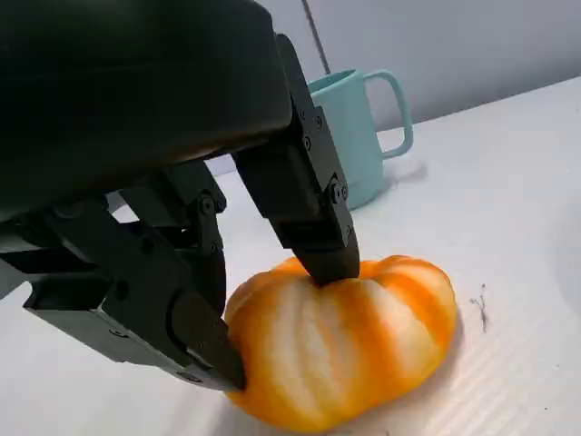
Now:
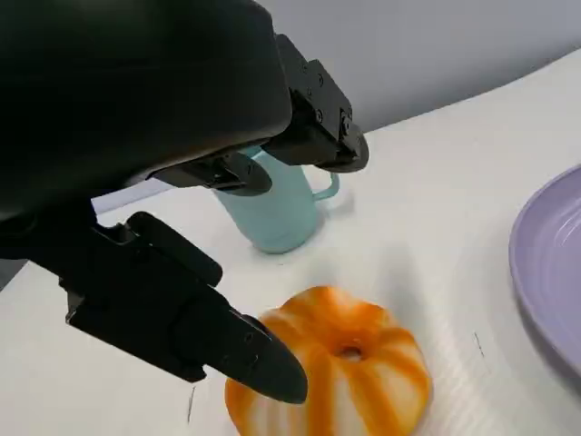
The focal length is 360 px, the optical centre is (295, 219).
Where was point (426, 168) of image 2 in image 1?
[513, 138]
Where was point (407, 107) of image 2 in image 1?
[490, 91]
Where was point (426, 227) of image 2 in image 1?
[514, 186]
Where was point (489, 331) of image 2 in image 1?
out of view
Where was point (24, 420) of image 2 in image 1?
[61, 347]
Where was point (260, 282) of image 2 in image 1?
hidden
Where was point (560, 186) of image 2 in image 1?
out of view
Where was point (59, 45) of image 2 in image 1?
on the gripper
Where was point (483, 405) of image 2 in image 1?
out of view
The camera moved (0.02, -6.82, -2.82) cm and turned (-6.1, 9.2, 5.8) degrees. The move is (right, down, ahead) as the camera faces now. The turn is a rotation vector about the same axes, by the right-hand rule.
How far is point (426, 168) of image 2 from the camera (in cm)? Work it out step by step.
Same point in image 1: (513, 138)
Lens distortion: small
Without the rotation = (513, 138) rotated by (6.1, -9.2, -5.8) degrees = (435, 87)
Parallax in y = 87 - 168 = -81 px
Pixels from centre = 87 - 219 = -132 px
Depth = (focal length * move down - pixels from centre * move ahead) / parallax = (360 * (-6.82) - (-132) * (-2.82)) / (-81) = (-2455.2 - 372.24) / (-81) = -2827.44 / (-81) = 34.9 cm
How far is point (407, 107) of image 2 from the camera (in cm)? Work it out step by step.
Same point in image 1: (490, 91)
Lens distortion: small
Without the rotation = (490, 91) rotated by (6.1, -9.2, -5.8) degrees = (413, 40)
Parallax in y = 40 - 107 = -67 px
Pixels from centre = 40 - 219 = -179 px
Depth = (focal length * move down - pixels from centre * move ahead) / parallax = (360 * (-6.82) - (-179) * (-2.82)) / (-67) = (-2455.2 - 504.78) / (-67) = -2959.98 / (-67) = 44.2 cm
